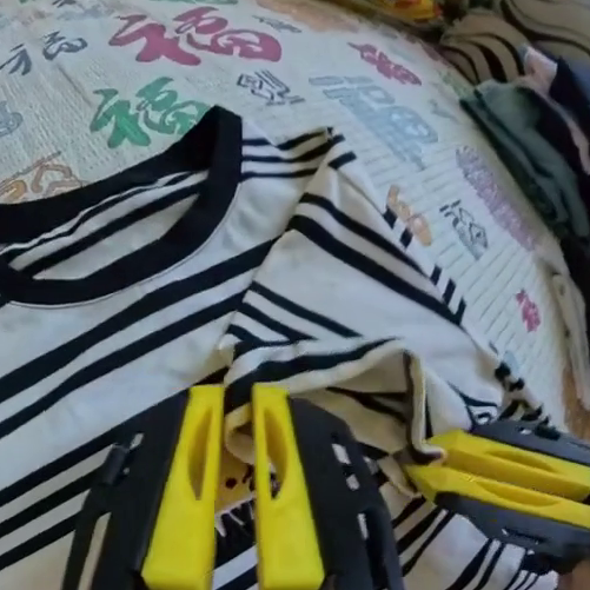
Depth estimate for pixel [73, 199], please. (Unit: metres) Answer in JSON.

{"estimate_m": 0.233}

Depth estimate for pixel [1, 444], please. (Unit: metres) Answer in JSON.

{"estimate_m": 0.144}

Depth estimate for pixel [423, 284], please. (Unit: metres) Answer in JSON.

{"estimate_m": 0.298}

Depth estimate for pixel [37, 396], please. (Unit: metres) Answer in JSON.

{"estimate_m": 0.167}

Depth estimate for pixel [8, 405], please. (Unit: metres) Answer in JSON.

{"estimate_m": 0.157}

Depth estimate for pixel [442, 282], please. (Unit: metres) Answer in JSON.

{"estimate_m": 0.331}

